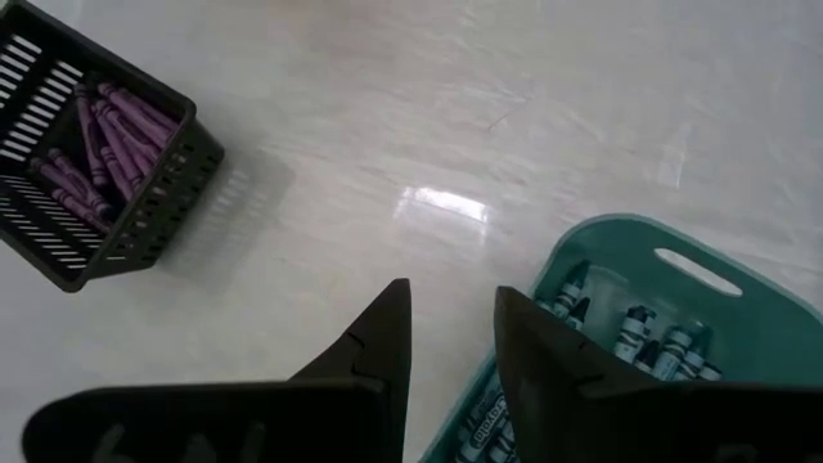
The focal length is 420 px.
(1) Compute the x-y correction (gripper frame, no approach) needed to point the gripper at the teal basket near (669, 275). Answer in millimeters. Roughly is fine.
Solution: right by 98; down by 24
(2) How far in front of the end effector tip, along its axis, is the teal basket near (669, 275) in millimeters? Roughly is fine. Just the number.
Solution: 64
